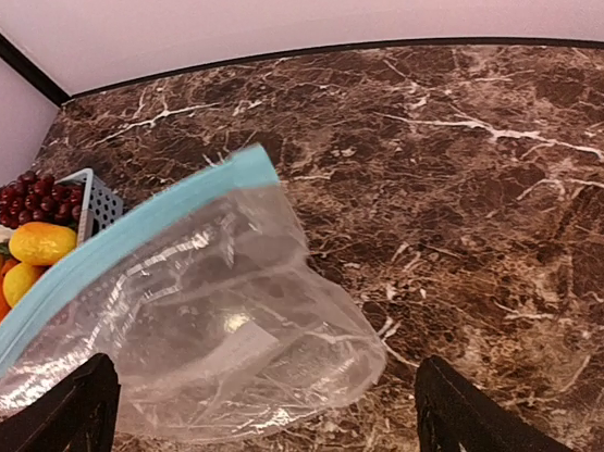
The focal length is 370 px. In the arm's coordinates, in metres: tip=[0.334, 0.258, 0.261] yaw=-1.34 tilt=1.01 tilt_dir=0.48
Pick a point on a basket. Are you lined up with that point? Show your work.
Basket: at (102, 206)
Where the gripper would land if lowered vertically: (367, 380)
Offset right in the image ≈ -0.308 m
Offset up in the image ≈ 0.208 m
Image right, in the arm's axes = (cos(yaw), sin(yaw)) = (cos(-1.34), sin(-1.34)) = (0.229, -0.973)
Image up, in the arm's axes = (-sin(yaw), cos(yaw)) = (0.973, 0.229)
Move = offset right · image right + offset up · image up = -0.308 · (0.229, -0.973) + 0.208 · (0.973, 0.229) = (0.132, 0.347) m
Target = tip + move = (0.334, 0.258) + (0.132, 0.347) = (0.466, 0.605) m
Distance to move = √(0.132² + 0.347²) = 0.371 m
Lined up (within 0.02 m)? 0.371 ≥ 0.02, so no
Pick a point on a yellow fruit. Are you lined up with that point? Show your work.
Yellow fruit: at (39, 242)
Where the gripper would land if lowered vertically: (367, 380)
Offset right in the image ≈ -0.349 m
Offset up in the image ≈ 0.140 m
Image right, in the arm's axes = (cos(yaw), sin(yaw)) = (cos(-1.34), sin(-1.34)) = (0.229, -0.973)
Image up, in the arm's axes = (-sin(yaw), cos(yaw)) = (0.973, 0.229)
Move = offset right · image right + offset up · image up = -0.349 · (0.229, -0.973) + 0.140 · (0.973, 0.229) = (0.056, 0.372) m
Target = tip + move = (0.334, 0.258) + (0.056, 0.372) = (0.390, 0.630) m
Distance to move = √(0.056² + 0.372²) = 0.376 m
Lined up (within 0.02 m)? 0.376 ≥ 0.02, so no
